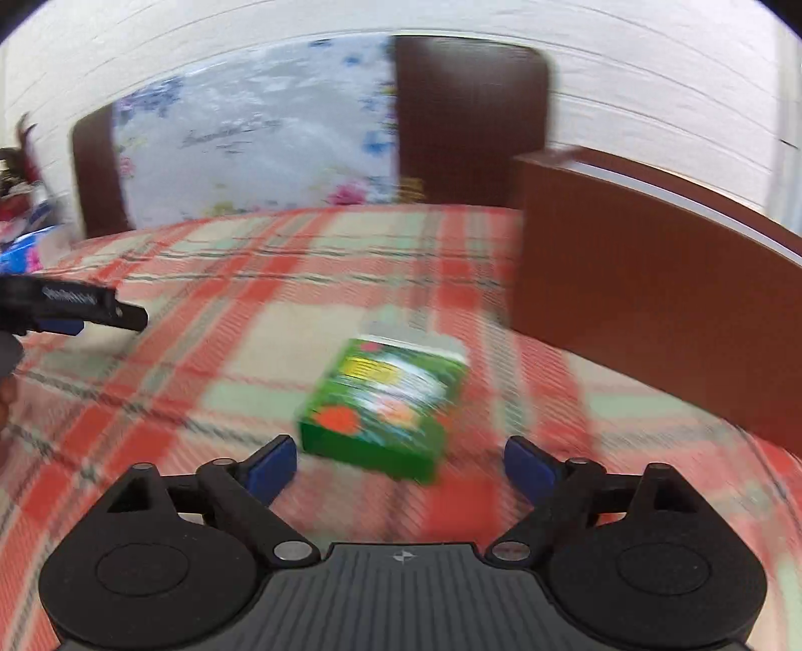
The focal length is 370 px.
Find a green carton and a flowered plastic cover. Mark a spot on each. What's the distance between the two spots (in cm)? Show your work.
Green carton: at (380, 412), depth ≈ 14.7 cm
Flowered plastic cover: at (285, 125), depth ≈ 40.9 cm
Gap in the image plane ≈ 35.9 cm
Depth gap = 40.9 − 14.7 = 26.2 cm
Total distance = √(gap in the image plane² + depth gap²) = √(35.9² + 26.2²) = 44.4 cm
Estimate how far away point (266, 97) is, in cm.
38.5
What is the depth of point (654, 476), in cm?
7.6
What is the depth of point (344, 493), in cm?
13.8
